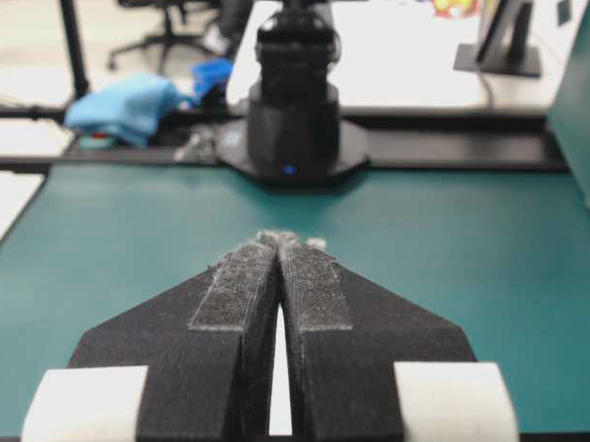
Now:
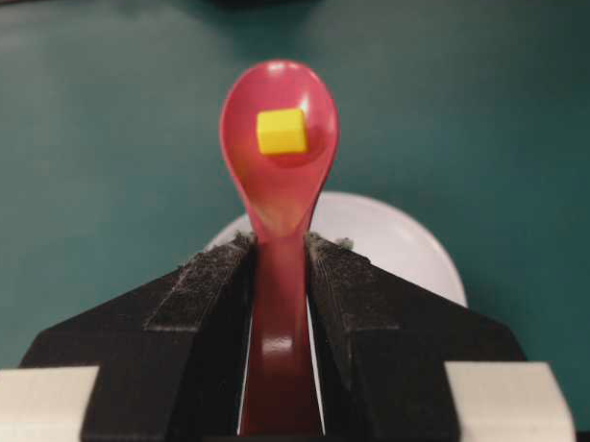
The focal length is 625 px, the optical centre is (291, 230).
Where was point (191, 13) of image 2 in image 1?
[239, 191]
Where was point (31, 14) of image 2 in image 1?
[114, 174]
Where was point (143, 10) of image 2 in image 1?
[202, 183]
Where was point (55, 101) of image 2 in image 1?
[122, 233]
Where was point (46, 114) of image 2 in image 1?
[113, 241]
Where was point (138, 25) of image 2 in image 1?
[197, 193]
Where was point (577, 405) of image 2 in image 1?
out of view
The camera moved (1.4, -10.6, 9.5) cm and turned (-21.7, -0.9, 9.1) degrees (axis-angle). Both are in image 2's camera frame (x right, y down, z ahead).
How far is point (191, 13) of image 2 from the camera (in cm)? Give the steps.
In image 1: (239, 191)
Lens distortion: small
With the camera's turn undone = (239, 191) rotated by (21.7, 0.9, -9.1) degrees = (218, -54)
Parallax in y = -54 - 13 = -67 px
Pixels from centre = -54 - 230 = -284 px
Depth = (focal length × move down - pixels from centre × move ahead) / parallax = (625 × (-10.6) - (-284) × 9.5) / (-67) = (-6625 - (-2698)) / (-67) = -3927 / (-67) = 58.6 cm
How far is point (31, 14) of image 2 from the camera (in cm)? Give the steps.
In image 1: (114, 174)
Lens distortion: small
With the camera's turn undone = (114, 174) rotated by (21.7, 0.9, -9.1) degrees = (79, -51)
Parallax in y = -51 - 14 = -65 px
Pixels from centre = -51 - 230 = -281 px
Depth = (focal length × move down - pixels from centre × move ahead) / parallax = (625 × (-10.6) - (-281) × 9.5) / (-65) = (-6625 - (-2669.5)) / (-65) = -3955.5 / (-65) = 60.9 cm
